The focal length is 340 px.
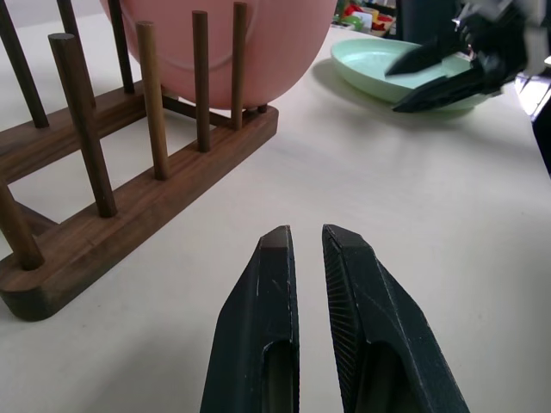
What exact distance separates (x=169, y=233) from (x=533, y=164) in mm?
305

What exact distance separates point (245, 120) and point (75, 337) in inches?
7.23

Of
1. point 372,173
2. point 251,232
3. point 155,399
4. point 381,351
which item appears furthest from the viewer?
point 372,173

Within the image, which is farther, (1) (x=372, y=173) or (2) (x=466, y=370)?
(1) (x=372, y=173)

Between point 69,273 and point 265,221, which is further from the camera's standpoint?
point 265,221

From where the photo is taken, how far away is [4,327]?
0.135 meters

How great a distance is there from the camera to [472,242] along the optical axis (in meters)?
0.208

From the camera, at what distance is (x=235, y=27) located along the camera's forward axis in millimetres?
200

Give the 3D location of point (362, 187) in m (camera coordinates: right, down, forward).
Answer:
(0.061, -0.015, 0.240)

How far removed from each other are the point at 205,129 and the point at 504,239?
20.2 cm

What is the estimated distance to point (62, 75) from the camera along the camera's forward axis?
0.124 metres

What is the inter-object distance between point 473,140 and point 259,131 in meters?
0.205

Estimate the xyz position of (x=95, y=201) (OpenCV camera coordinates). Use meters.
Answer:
(-0.086, -0.003, 0.160)

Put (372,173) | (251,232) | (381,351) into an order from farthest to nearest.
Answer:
(372,173)
(251,232)
(381,351)

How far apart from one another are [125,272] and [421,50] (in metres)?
0.331

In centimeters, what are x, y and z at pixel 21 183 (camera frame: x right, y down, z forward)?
(-15.5, -1.5, 20.5)

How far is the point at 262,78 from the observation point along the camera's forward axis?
0.235 m

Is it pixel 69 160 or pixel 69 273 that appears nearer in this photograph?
pixel 69 273

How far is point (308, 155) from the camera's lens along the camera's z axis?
26.6 cm

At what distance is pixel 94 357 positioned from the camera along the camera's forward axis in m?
0.130

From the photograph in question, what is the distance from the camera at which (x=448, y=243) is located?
0.672ft

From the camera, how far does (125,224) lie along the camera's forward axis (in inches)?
6.54

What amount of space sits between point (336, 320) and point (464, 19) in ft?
1.056
